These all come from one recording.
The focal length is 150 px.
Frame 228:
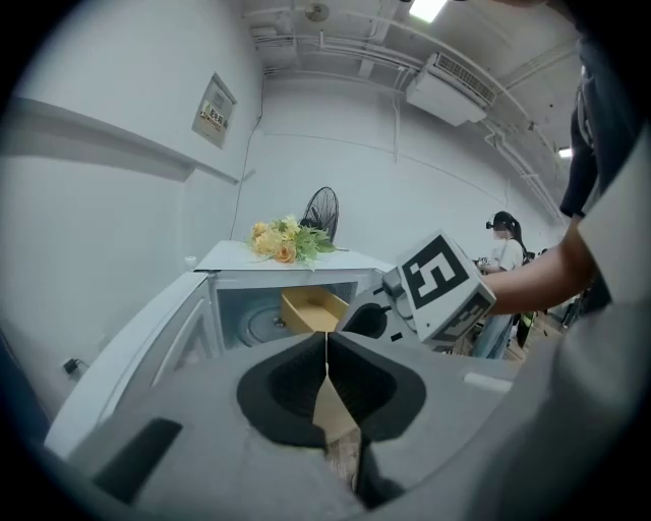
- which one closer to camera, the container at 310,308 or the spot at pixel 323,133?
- Between the container at 310,308 and the spot at pixel 323,133, the lens is nearest to the container at 310,308.
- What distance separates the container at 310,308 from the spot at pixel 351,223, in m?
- The container at 310,308 and the spot at pixel 351,223 are 1.57 m apart.
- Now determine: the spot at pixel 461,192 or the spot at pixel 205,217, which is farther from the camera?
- Of the spot at pixel 461,192 and the spot at pixel 205,217, the more distant from the viewpoint is the spot at pixel 461,192.
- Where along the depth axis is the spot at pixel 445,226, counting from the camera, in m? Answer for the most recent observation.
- The z-distance from the camera to the spot at pixel 445,226 is 1.87 m.
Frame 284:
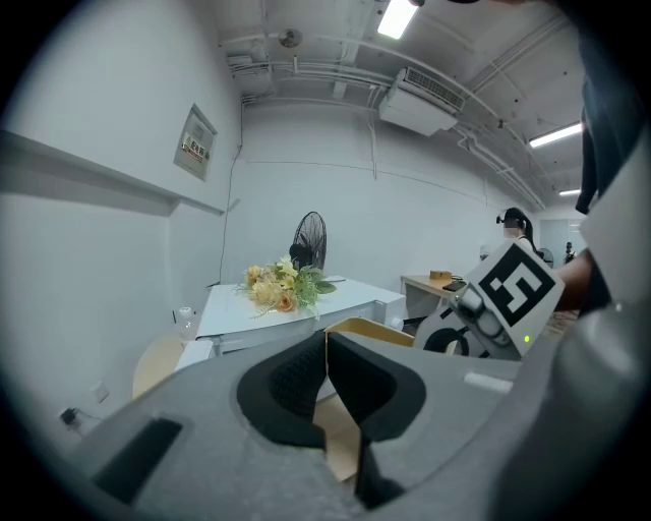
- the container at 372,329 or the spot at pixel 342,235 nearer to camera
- Between the container at 372,329 and the spot at pixel 342,235, the one that comes first in depth is the container at 372,329.
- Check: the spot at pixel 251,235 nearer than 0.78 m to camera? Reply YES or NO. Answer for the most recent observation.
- NO.
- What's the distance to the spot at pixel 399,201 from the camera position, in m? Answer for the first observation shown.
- The spot at pixel 399,201 lies at roughly 1.77 m from the camera.
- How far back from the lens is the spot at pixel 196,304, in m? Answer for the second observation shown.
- The spot at pixel 196,304 sits 1.11 m from the camera.
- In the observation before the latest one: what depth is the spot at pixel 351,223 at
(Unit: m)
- The spot at pixel 351,223 appears at a camera distance of 1.79 m.
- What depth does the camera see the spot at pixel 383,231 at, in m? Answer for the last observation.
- From where the picture was taken, the spot at pixel 383,231 is about 1.90 m away.
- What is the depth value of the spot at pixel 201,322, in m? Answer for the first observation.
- The distance between the lens and the spot at pixel 201,322 is 0.15 m.
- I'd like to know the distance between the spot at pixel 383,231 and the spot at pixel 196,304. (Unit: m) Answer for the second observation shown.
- The direct distance between the spot at pixel 383,231 and the spot at pixel 196,304 works out to 2.19 m.
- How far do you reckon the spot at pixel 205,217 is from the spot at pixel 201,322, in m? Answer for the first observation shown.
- The spot at pixel 205,217 and the spot at pixel 201,322 sit about 1.43 m from each other.
